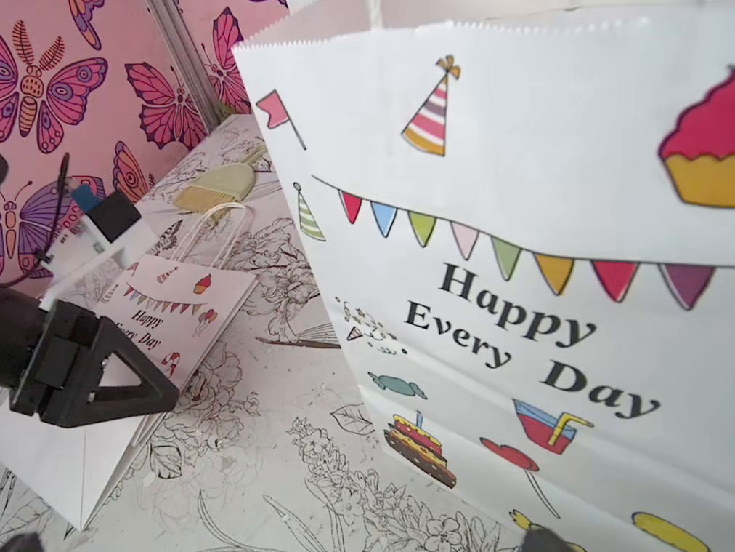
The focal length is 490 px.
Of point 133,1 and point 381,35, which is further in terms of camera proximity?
point 133,1

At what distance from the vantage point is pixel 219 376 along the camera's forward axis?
43.7 cm

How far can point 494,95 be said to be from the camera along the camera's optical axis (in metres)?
0.137

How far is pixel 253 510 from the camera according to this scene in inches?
13.46

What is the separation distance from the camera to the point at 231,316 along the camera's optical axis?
1.598ft

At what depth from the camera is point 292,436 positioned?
37.7cm

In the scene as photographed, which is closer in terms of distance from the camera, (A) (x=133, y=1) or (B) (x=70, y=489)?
(B) (x=70, y=489)

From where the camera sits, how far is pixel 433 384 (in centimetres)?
24.3

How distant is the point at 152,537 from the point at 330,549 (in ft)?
0.462

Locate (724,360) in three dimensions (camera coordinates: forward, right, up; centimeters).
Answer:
(14.4, 8.9, -2.0)

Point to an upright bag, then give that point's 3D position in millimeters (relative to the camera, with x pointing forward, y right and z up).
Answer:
(649, 278), at (142, 70, -1)

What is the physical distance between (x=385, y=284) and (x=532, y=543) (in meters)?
0.123

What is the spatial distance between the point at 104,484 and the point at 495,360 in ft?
1.169

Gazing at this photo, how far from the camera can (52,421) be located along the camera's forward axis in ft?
0.854

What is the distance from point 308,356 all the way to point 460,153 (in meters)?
0.305

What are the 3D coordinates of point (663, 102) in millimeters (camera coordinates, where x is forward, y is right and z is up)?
(116, 60, 34)

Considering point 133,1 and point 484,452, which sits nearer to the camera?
point 484,452

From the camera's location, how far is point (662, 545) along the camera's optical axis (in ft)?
0.716
